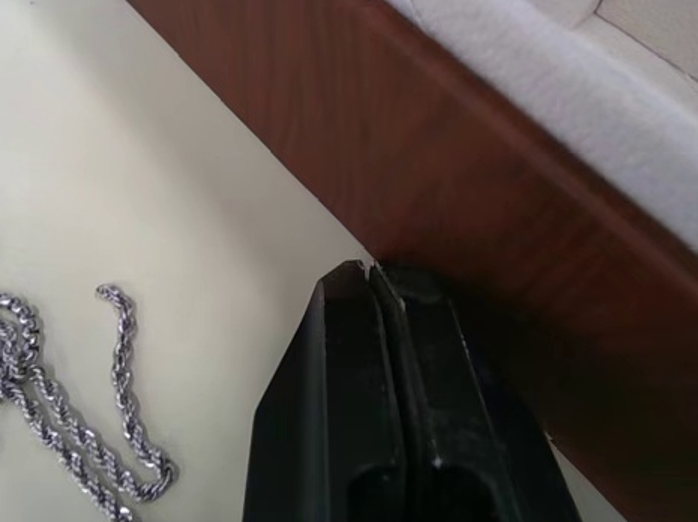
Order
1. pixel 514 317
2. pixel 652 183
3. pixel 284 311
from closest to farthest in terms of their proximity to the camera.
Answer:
pixel 652 183 < pixel 514 317 < pixel 284 311

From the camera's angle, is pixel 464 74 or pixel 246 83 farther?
pixel 246 83

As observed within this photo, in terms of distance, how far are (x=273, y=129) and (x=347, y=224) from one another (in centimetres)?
2.2

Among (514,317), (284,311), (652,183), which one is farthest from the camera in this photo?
(284,311)

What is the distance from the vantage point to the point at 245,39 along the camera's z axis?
93mm

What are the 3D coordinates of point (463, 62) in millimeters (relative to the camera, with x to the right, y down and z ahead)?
(12, -22, 64)

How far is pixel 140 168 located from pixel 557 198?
8.3cm

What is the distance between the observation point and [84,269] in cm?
10.5

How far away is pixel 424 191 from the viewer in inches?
3.05

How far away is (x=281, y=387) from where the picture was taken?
0.066 m

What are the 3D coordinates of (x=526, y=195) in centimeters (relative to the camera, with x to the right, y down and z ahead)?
(1.9, -0.7, 6.4)

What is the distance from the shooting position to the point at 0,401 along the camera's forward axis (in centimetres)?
9.4

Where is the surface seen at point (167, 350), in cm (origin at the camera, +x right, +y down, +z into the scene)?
(-3.1, 1.5, 10.0)

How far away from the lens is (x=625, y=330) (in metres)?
0.066

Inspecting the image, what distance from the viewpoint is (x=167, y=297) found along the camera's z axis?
0.104 metres

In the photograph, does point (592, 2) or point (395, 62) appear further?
point (592, 2)

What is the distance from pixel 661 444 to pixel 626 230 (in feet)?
0.097

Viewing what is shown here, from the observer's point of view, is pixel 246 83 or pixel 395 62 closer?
pixel 395 62

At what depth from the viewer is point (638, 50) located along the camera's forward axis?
0.422ft

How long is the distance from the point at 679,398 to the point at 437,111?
1.60 inches

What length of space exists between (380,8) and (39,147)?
0.083 metres

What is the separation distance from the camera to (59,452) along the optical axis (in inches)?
3.60
